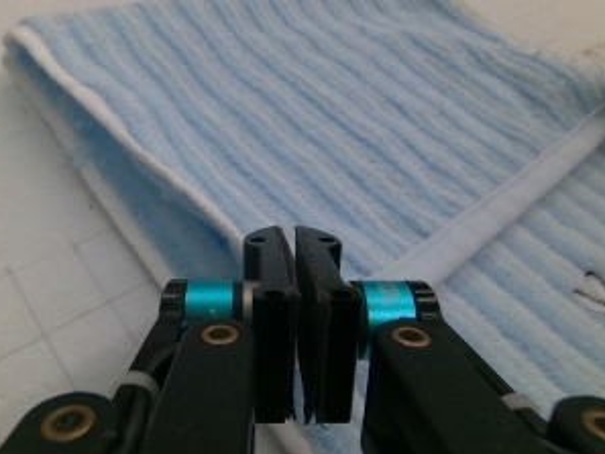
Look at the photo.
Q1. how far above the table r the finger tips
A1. approx. 29 millimetres

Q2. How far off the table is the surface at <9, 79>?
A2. approx. 0 millimetres

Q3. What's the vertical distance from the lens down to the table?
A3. approx. 120 millimetres

